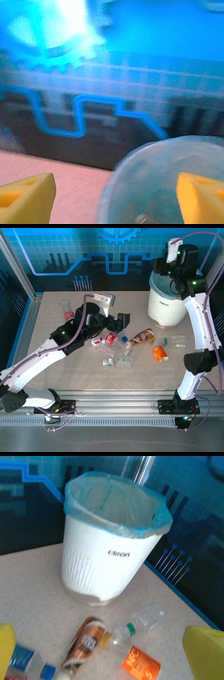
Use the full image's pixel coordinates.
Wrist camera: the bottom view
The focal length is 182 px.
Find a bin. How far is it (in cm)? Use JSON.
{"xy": [100, 563], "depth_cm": 42.4}
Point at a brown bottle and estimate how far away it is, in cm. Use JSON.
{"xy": [84, 642], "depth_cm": 41.7}
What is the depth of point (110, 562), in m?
0.418
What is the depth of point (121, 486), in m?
0.533
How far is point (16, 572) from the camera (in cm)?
58.0
